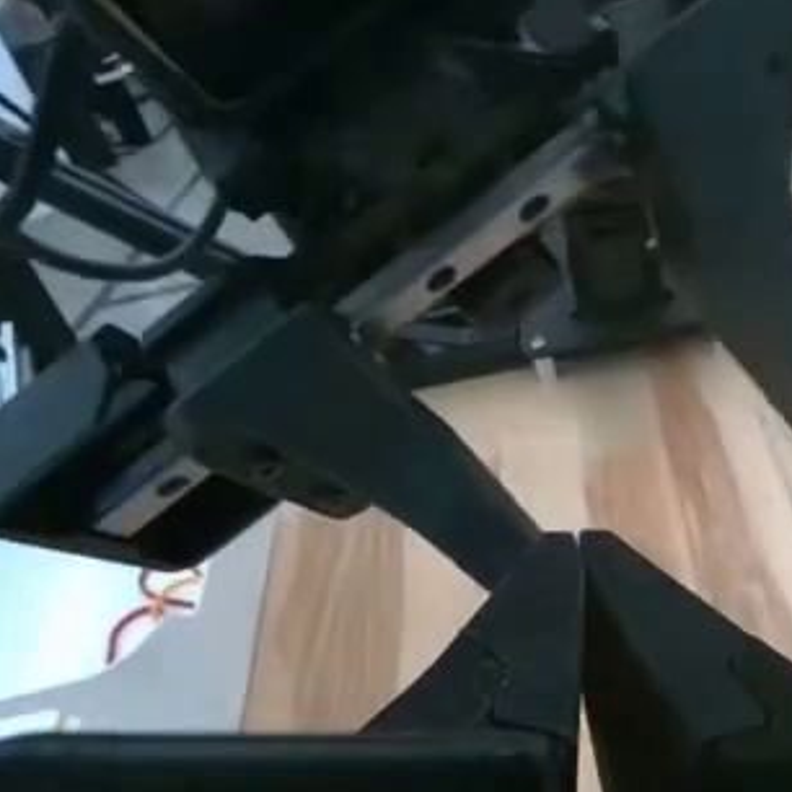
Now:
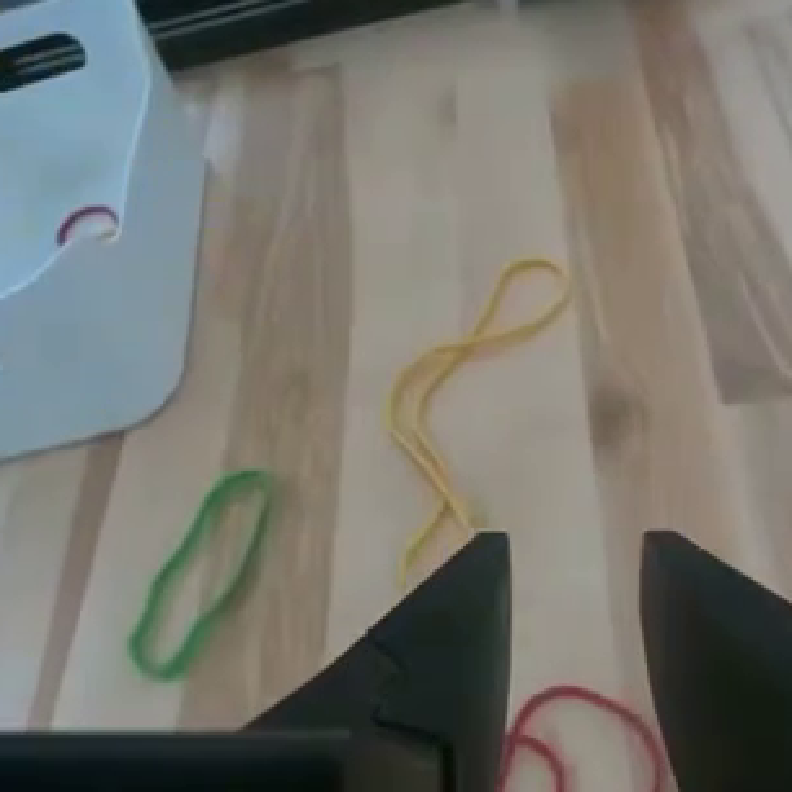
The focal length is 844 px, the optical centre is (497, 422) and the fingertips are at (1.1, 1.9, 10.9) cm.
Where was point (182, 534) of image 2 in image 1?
out of view
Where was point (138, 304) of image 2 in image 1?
[205, 670]
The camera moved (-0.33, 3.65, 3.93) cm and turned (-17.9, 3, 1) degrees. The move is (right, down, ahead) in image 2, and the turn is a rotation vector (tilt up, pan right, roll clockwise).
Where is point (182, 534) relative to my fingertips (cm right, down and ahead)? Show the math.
Same point in image 1: out of view, so can't triangulate
Estimated depth: about 29.2 cm
Right of the camera = (x - centre x) * depth / focal length = (182 - 497) * 29.2 / 844 = -10.9 cm
Down from the camera = (y - centre y) * depth / focal length = (534 - 422) * 29.2 / 844 = 3.9 cm
Offset = (right, down, depth) - fingertips = (-10.9, 3.9, 29.2) - (1.1, 1.9, 10.9) = (-12.0, 2.0, 18.3) cm
Would closing now pinch that exact spot? no
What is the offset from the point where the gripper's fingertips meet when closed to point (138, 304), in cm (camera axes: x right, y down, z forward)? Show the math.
Same point in image 1: (205, 670)
Lens distortion: small
Without the rotation = (205, 670) rotated by (17.9, -3, -1) degrees = (170, 407)
Shift in y = 407 - 304 = 103 px
Pixels from centre = 407 - 422 = -15 px
Depth = (focal length * move down - pixels from centre * move ahead) / shift = (844 * 3.65 - (-15) * 3.93) / 103 = (3080.6 - (-58.95)) / 103 = 3139.55 / 103 = 30.5 cm
Right of the camera = (x - centre x) * depth / focal length = (138 - 497) * 30.5 / 844 = -13.0 cm
Down from the camera = (y - centre y) * depth / focal length = (304 - 422) * 30.5 / 844 = -4.3 cm
Offset = (right, down, depth) - fingertips = (-13.0, -4.3, 30.5) - (1.1, 1.9, 10.9) = (-14.1, -6.2, 19.6) cm
Would closing now pinch that exact spot? no
